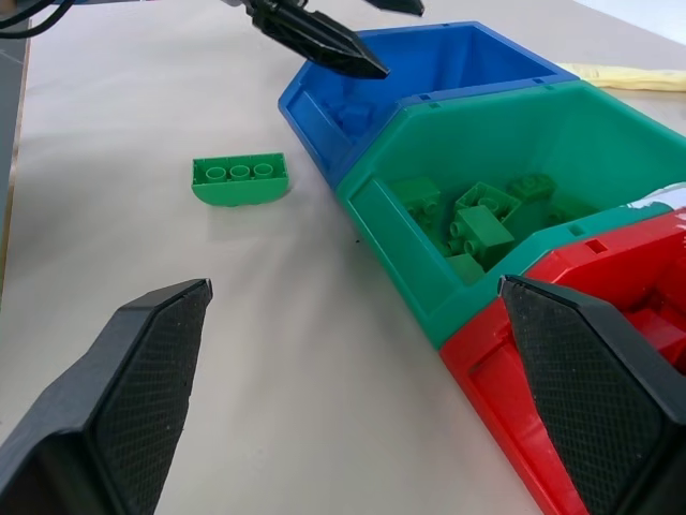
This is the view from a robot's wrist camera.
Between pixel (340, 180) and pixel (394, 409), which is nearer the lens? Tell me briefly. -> Of pixel (394, 409) and pixel (340, 180), the one in front from the camera's view is pixel (394, 409).
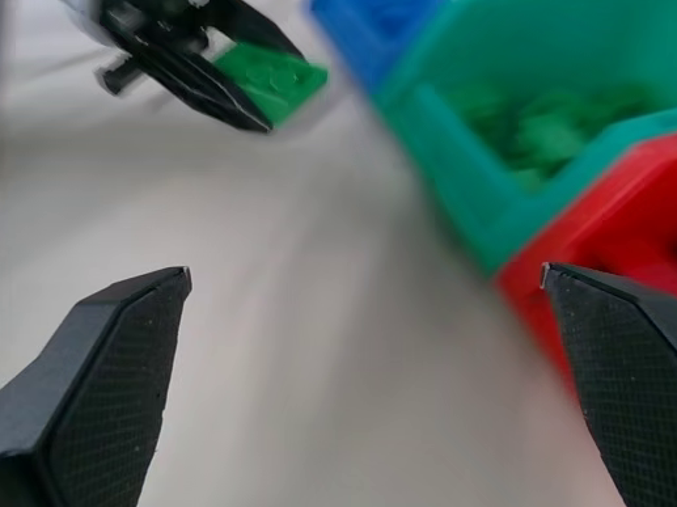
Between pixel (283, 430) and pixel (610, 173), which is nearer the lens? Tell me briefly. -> Of pixel (610, 173) and pixel (283, 430), the one in front from the camera's view is pixel (610, 173).
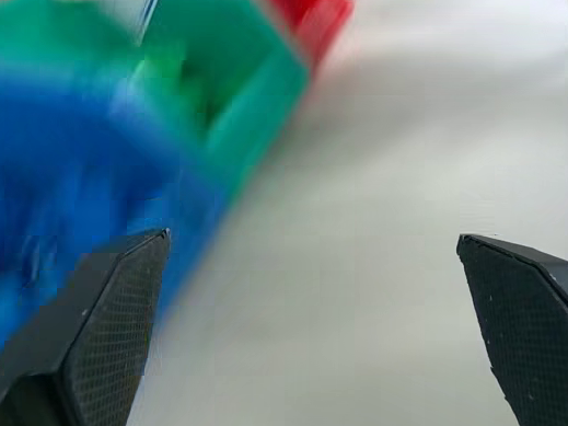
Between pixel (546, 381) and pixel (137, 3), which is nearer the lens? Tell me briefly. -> Of pixel (137, 3) and pixel (546, 381), the one in front from the camera's view is pixel (546, 381).
